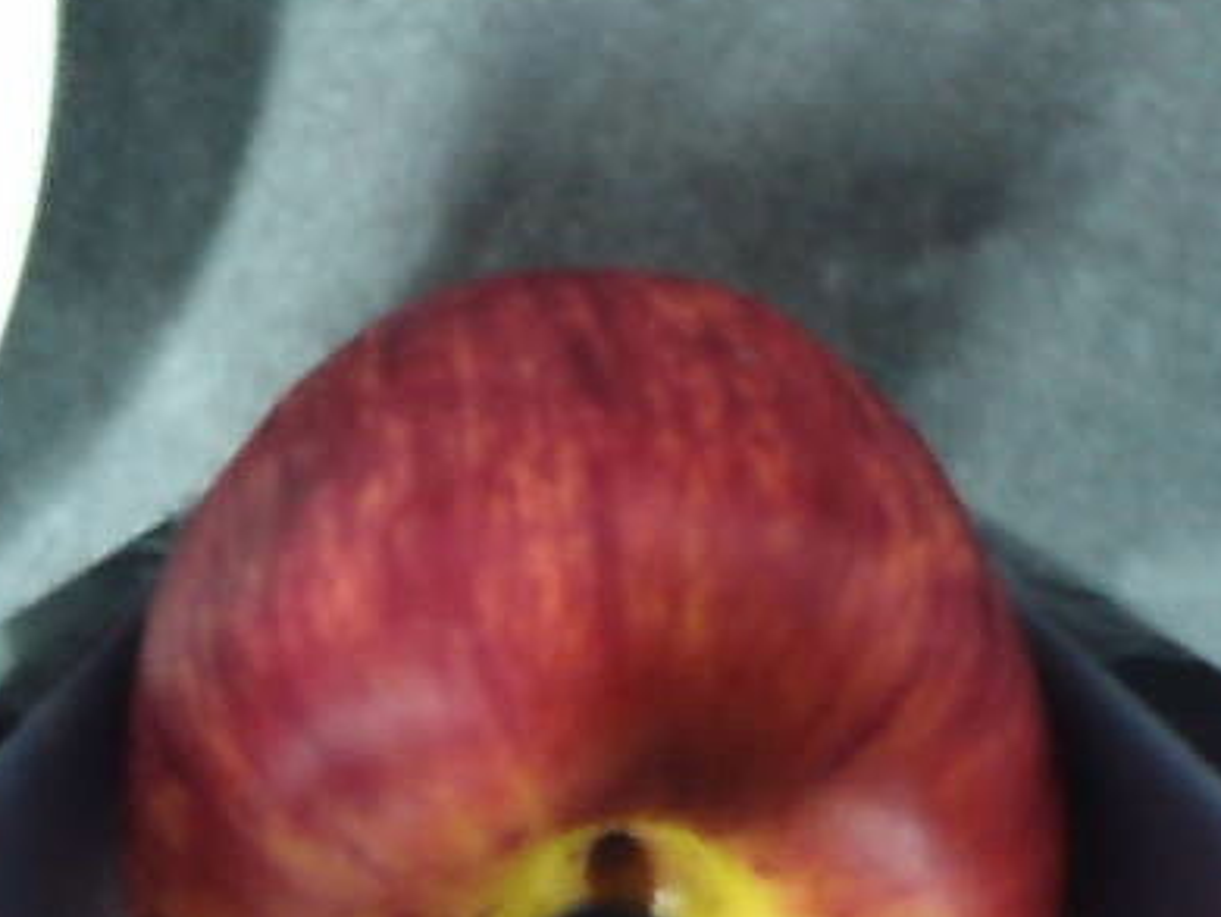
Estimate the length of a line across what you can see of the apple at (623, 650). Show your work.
Physical size ≈ 5.8 cm
Endpoints: (142, 650), (1025, 650)
Size in pixels = 1025 - 142 = 883 px
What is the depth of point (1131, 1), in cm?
14.0
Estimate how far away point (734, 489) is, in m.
0.086
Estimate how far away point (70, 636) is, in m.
0.103
